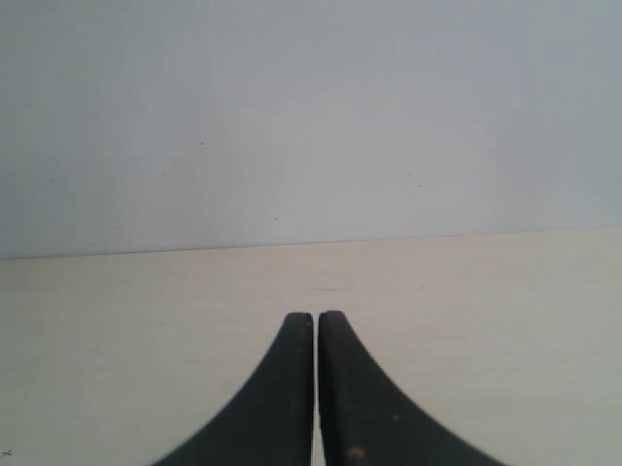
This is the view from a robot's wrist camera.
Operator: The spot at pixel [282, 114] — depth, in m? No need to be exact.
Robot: 0.64 meters
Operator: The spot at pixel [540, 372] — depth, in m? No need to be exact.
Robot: 0.40 meters
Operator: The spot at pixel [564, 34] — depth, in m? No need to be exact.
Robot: 0.60 meters
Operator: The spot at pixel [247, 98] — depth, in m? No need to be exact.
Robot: 0.63 meters
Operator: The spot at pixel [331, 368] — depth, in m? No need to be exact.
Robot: 0.09 meters
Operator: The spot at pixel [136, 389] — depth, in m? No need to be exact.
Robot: 0.41 meters
